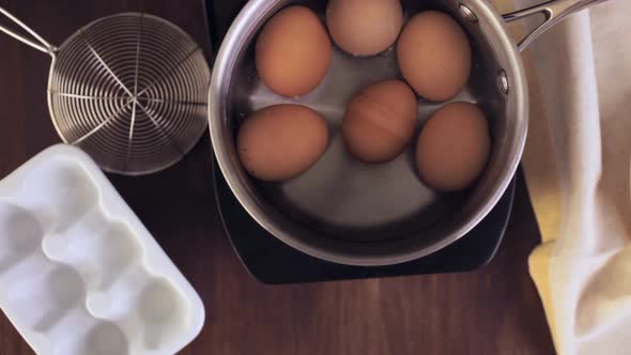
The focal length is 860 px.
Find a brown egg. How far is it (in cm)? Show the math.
Pixel: (281, 141)
Edges: (239, 156), (326, 126)
Span in the image = sqrt((326 - 239)**2 + (156 - 126)**2) = 92 px
True span ~ 5.6 cm
Distance from the camera = focal length * true span / span in the image = 860 * 5.6 / 92 = 52.3 cm
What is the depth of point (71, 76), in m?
0.58
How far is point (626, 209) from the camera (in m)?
0.52
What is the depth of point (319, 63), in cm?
53.6
